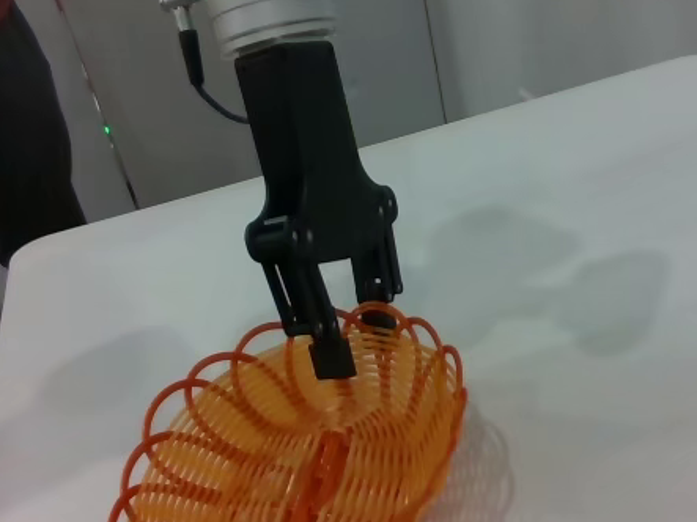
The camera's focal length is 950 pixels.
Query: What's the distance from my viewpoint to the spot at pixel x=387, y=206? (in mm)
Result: About 426 mm.
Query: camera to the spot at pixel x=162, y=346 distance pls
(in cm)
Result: About 57.2 cm.
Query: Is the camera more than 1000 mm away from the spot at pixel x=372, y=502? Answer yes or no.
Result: No.
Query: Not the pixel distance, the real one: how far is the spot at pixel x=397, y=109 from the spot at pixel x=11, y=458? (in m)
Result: About 1.790 m.
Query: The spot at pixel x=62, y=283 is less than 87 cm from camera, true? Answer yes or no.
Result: Yes.
